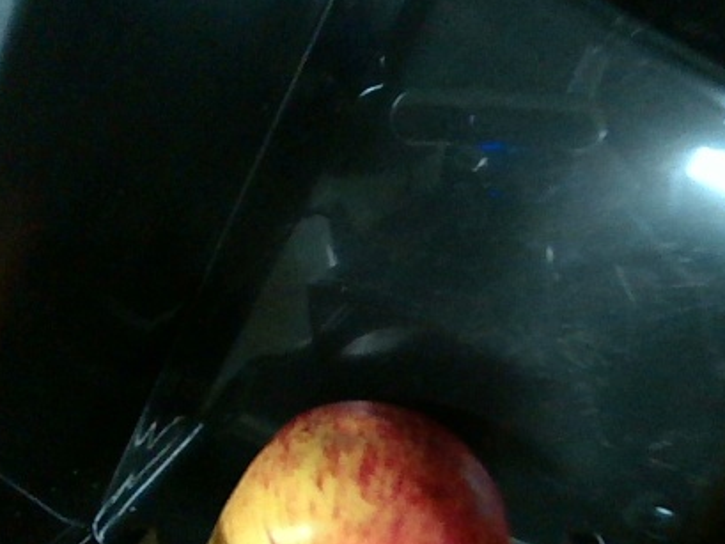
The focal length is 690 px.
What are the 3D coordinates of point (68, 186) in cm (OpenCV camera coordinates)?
(-5.0, -1.4, 12.0)

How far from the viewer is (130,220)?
0.477ft

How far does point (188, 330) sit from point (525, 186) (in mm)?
105

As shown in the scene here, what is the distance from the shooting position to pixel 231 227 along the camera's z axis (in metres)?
0.196

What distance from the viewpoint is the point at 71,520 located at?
0.665 ft

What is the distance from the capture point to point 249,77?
0.528ft

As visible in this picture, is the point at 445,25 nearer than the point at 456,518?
No

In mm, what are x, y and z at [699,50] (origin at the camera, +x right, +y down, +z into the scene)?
(79, -52, 159)

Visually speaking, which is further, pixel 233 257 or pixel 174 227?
pixel 233 257

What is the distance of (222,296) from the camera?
201 millimetres

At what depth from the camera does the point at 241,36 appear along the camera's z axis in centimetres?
14.8

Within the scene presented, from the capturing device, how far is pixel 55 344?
0.473ft

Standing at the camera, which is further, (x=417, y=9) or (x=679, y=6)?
(x=417, y=9)

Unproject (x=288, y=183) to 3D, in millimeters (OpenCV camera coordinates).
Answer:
(-20, -24, 191)

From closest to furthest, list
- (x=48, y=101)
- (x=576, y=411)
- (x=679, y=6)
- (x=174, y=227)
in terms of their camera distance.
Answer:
(x=48, y=101)
(x=679, y=6)
(x=174, y=227)
(x=576, y=411)

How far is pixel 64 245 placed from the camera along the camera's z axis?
12.9cm

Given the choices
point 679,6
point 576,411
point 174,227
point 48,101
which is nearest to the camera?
point 48,101

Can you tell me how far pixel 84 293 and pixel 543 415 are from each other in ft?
0.403

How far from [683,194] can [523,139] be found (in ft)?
0.140

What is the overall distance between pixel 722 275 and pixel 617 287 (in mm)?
26

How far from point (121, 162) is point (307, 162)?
66 millimetres

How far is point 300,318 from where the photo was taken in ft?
0.650
